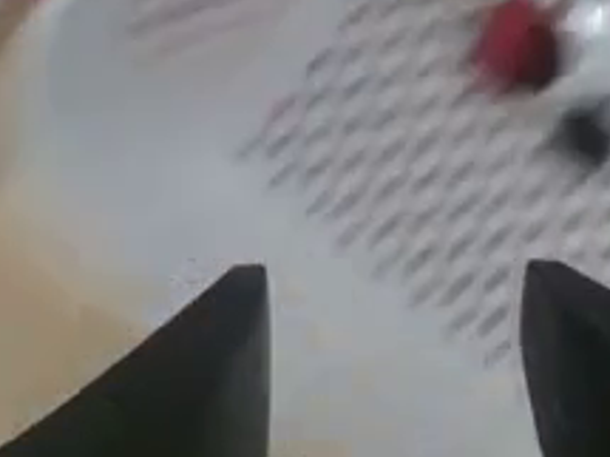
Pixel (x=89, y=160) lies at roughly 24 cm from the camera.
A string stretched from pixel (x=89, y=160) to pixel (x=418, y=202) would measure 8 cm.
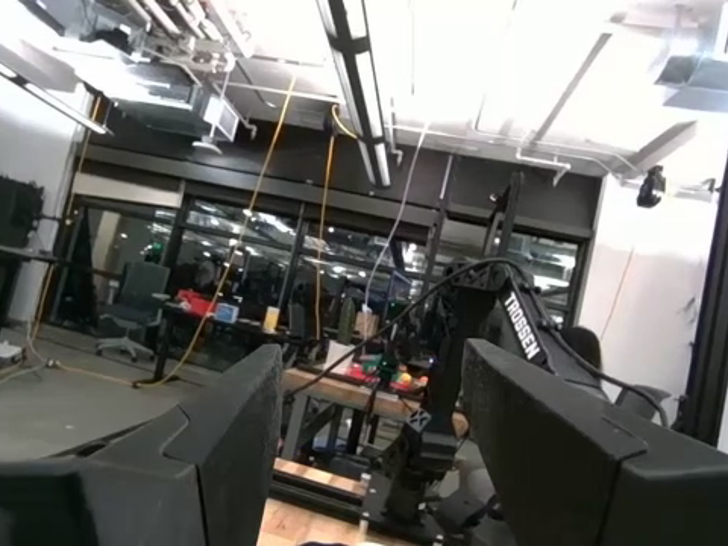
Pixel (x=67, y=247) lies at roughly 489 cm from the camera.
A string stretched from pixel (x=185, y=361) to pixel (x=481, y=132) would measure 340 cm.
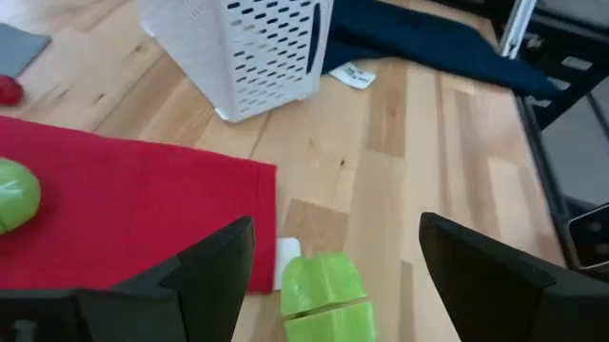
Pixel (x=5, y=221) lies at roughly 17 cm from the camera.
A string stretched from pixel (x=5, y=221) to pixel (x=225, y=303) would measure 17 cm.
